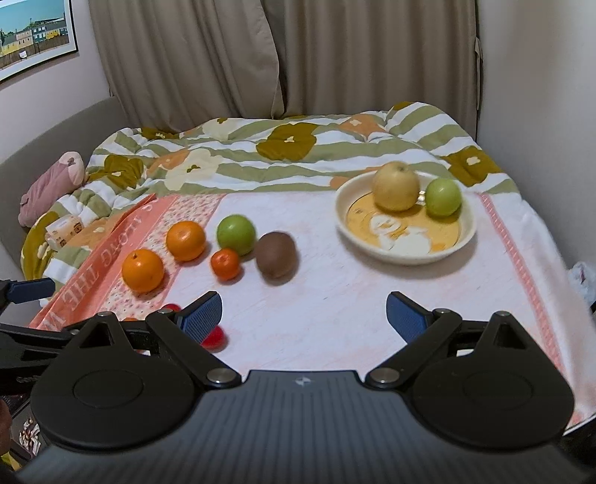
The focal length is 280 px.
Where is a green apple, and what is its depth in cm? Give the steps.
Location: (237, 234)
Endpoints: (218, 226), (255, 240)
Apparent span = √((255 − 218)² + (240 − 226)²) = 40 px
Physical span ≈ 5.1 cm
Depth = focal length × physical span ÷ apparent span = 280 × 5.1 ÷ 40 = 35.7 cm
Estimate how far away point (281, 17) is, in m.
1.021
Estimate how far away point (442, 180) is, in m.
0.346
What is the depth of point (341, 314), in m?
0.274
